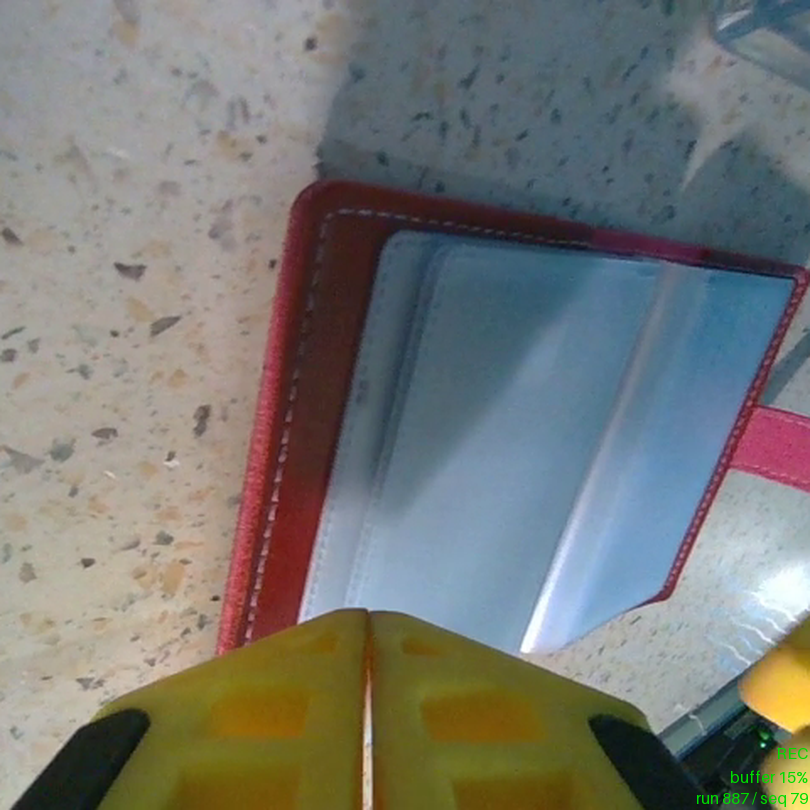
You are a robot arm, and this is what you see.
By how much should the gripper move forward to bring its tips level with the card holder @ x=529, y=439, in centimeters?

3.3 cm

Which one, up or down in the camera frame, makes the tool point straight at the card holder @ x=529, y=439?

Up

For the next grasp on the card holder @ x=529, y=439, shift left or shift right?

Right

